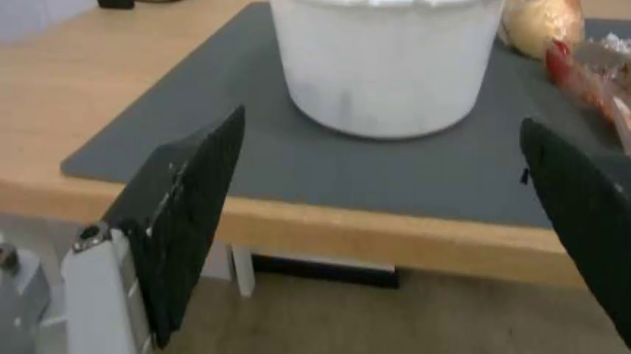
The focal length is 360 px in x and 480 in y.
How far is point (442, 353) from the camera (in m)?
1.019
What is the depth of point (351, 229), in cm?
23.2
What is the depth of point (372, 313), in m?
1.114
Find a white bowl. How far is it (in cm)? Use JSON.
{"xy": [391, 35], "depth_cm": 25.3}
